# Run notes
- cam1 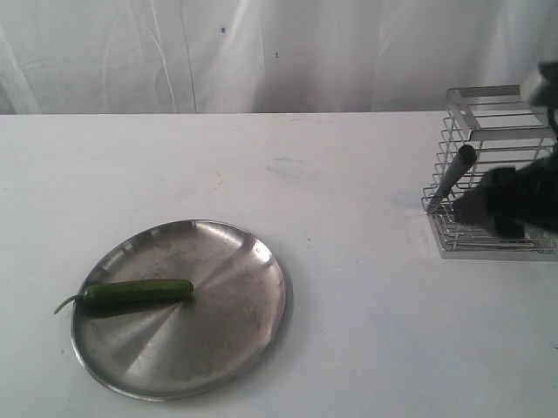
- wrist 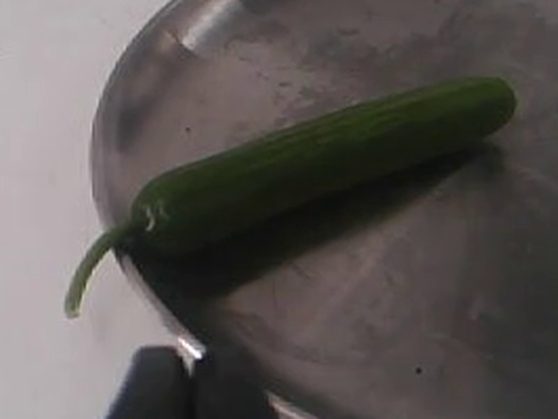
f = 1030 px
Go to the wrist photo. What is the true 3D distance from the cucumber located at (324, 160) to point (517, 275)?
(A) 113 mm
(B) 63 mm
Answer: (B) 63 mm
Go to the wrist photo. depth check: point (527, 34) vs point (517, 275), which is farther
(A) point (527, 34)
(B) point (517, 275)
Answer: (A) point (527, 34)
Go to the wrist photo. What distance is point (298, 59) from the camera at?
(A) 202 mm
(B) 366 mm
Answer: (B) 366 mm
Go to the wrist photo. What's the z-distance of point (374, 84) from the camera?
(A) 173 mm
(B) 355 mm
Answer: (B) 355 mm
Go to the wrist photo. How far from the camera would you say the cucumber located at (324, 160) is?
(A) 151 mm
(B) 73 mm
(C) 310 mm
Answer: (C) 310 mm
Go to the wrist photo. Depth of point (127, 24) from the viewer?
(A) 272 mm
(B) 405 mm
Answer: (B) 405 mm
